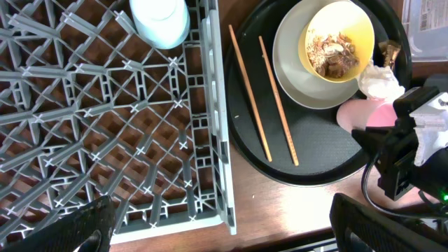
1. How far in front of the end effector tip, along its axis, is the bowl located at (341, 17)?
0.338 m
2. Left/right offset of the pink cup with respect to the end effector?
right: 0.220 m
3. Horizontal alignment with the bowl located at (341, 17) requires moving which way, left or right?
right
4. What is the projected distance from the fingertips to the pink cup along the approach direction?
0.266 m
